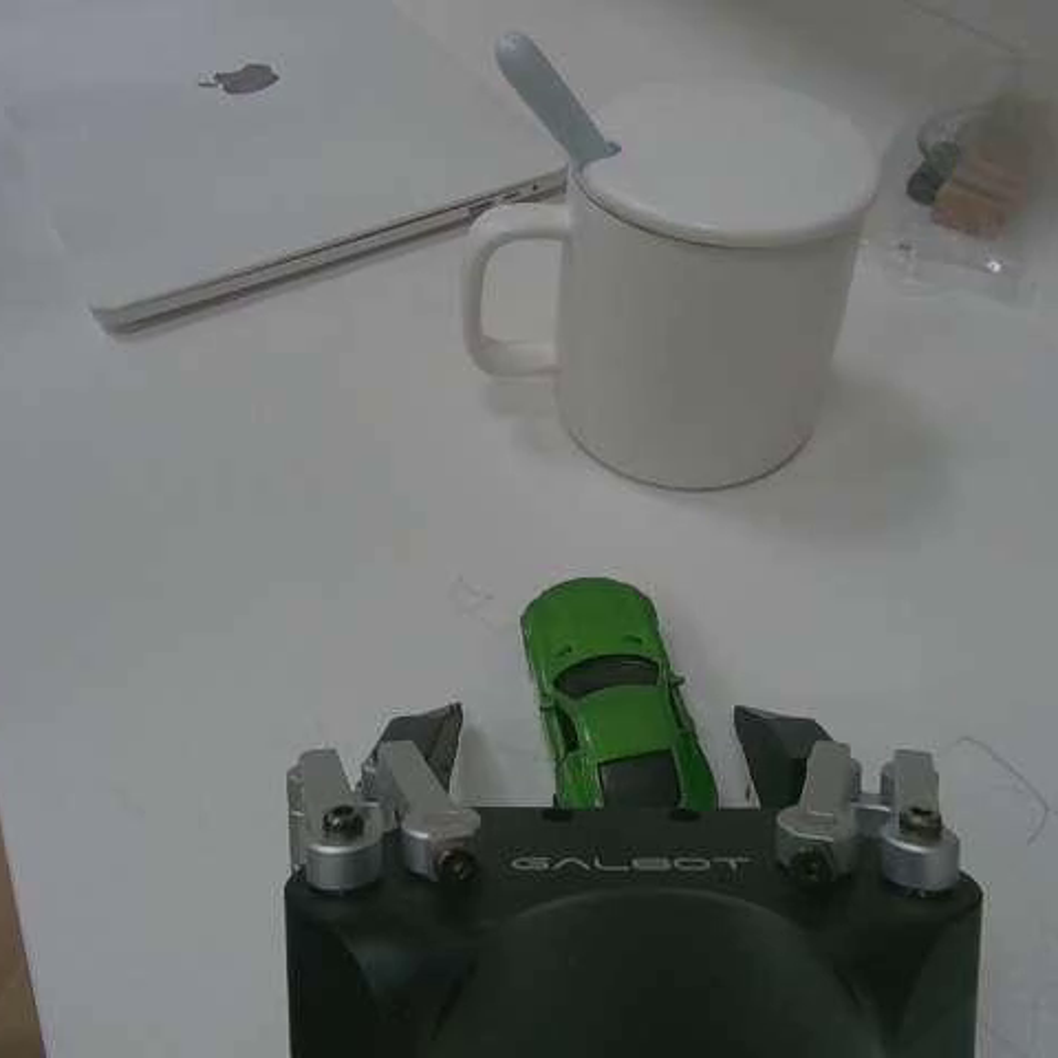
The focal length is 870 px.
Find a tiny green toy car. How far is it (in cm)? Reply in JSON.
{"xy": [620, 732], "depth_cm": 20.5}
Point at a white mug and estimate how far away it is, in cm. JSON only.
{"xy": [688, 353], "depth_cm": 24.2}
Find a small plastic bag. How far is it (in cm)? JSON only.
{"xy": [988, 148], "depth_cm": 39.2}
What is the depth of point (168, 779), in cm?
22.1
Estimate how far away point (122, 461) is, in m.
0.289
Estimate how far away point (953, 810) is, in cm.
21.9
